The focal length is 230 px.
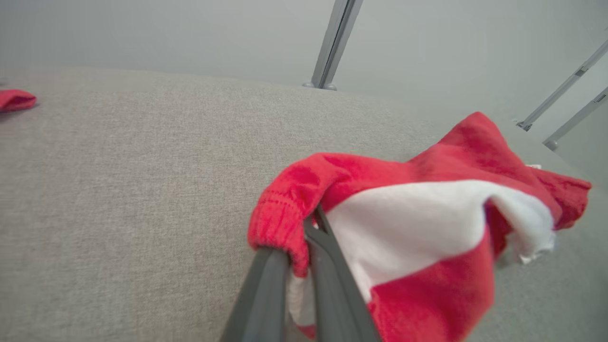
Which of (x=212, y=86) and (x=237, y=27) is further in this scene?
(x=237, y=27)

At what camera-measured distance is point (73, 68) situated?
23.5 cm

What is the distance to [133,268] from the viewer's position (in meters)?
0.124

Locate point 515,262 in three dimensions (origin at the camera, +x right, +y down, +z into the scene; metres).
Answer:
(0.193, 0.074, 0.205)

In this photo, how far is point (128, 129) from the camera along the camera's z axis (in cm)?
18.8

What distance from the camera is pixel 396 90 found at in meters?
0.742

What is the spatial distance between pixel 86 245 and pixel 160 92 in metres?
0.175

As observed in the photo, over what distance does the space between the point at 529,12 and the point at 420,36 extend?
0.352 meters

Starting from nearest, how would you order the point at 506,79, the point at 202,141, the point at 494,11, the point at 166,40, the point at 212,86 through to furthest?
the point at 202,141 → the point at 212,86 → the point at 166,40 → the point at 494,11 → the point at 506,79

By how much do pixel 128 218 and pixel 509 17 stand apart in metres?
0.983

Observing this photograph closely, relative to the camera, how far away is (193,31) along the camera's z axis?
474 mm

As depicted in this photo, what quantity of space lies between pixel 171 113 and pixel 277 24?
413 millimetres

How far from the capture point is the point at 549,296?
7.70 inches

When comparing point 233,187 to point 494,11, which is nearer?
point 233,187

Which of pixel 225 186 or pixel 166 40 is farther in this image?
pixel 166 40

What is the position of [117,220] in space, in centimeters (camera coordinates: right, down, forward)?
(-11.3, 2.3, 13.7)

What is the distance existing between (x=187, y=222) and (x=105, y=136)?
0.107m

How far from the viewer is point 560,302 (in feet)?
0.641

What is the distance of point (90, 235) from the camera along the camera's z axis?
0.419ft

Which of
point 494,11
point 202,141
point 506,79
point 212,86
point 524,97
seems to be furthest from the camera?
point 524,97

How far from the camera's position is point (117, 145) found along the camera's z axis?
6.87 inches

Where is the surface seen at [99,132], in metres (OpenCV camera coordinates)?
(-0.164, -0.040, 0.179)

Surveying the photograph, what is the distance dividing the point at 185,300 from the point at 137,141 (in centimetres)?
13.3
